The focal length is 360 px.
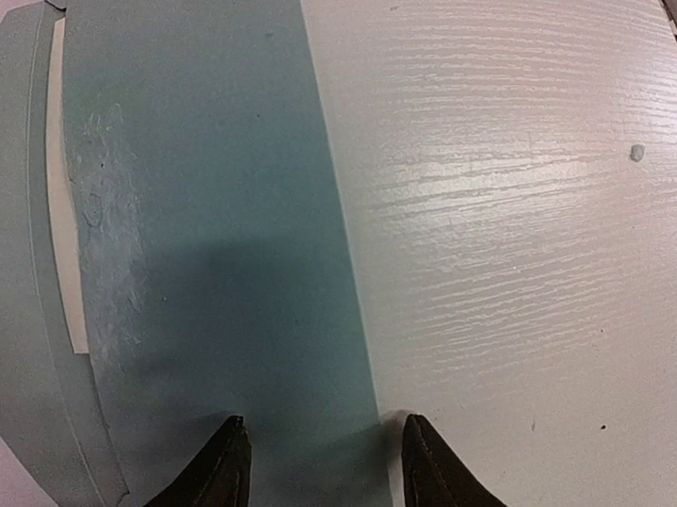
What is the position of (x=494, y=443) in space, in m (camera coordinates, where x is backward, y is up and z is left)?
(-0.096, -0.059, -0.049)

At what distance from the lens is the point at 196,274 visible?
9.6 cm

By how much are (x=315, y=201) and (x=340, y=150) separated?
0.62 inches

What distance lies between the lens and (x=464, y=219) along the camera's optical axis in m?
0.095

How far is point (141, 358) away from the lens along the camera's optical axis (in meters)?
0.096

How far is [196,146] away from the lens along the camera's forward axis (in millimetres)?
96

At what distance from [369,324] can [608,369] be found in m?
0.084

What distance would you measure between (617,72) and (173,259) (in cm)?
16.2

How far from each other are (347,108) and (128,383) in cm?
10.7

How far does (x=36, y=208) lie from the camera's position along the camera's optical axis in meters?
0.099

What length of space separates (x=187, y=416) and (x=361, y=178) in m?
0.087

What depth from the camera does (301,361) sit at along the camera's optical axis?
0.096 meters

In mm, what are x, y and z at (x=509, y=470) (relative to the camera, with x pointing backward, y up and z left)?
(-96, -71, -56)

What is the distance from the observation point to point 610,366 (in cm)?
9.4

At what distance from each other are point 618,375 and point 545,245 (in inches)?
2.23

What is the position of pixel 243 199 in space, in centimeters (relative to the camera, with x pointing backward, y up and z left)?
(-9.6, 1.5, 2.6)

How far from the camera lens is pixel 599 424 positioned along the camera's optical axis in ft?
0.309

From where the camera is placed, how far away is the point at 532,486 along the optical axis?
0.313ft
